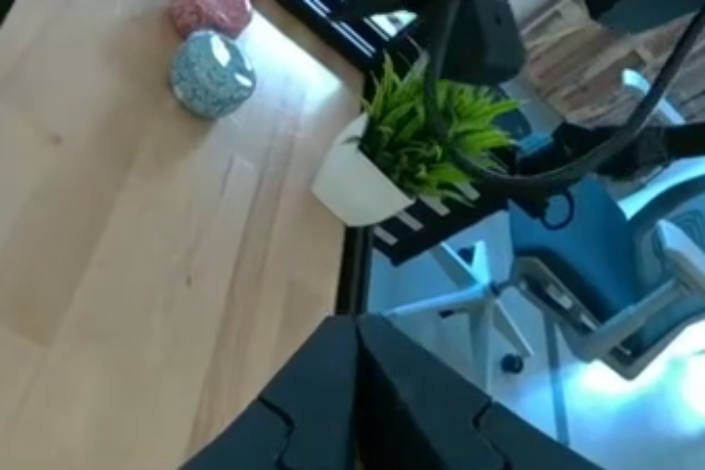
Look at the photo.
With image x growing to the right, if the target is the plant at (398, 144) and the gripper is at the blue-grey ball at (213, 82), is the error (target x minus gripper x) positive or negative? Positive.
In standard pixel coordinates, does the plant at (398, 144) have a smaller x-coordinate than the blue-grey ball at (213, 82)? No.
